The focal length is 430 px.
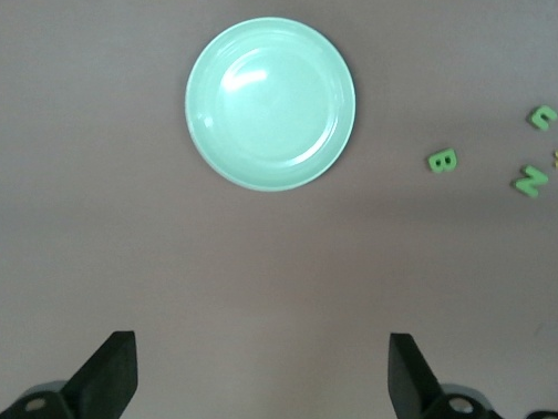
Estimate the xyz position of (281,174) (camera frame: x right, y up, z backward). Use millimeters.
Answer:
(4, 44, -532)

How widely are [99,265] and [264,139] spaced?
11.52 inches

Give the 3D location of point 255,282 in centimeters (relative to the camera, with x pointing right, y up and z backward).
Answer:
(-3.2, -9.9, -59.2)

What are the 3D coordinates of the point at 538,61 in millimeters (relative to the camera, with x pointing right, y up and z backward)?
(304, 173, -486)

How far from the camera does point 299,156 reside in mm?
530

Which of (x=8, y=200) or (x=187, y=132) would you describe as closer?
(x=187, y=132)

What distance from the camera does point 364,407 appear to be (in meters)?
0.637

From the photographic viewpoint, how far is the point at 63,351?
0.647m

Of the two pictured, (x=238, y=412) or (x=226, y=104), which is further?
(x=238, y=412)

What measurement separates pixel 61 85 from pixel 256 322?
1.316 ft

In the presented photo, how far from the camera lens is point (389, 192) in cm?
54.2

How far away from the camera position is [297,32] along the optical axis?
1.575 ft

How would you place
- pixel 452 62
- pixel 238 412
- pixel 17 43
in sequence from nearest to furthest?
pixel 452 62
pixel 17 43
pixel 238 412

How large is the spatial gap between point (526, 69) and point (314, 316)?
0.410 metres

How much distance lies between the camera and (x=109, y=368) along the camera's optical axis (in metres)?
0.131

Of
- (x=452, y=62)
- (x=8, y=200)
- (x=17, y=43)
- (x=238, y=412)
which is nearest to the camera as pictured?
(x=452, y=62)

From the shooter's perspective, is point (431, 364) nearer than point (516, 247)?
No

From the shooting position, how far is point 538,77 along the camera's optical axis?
49.0 centimetres

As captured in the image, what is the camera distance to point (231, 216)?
1.861ft

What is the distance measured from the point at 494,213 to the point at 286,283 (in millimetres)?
286

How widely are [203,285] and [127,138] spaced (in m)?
0.221

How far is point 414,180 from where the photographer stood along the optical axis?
536 millimetres

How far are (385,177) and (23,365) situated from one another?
0.599m
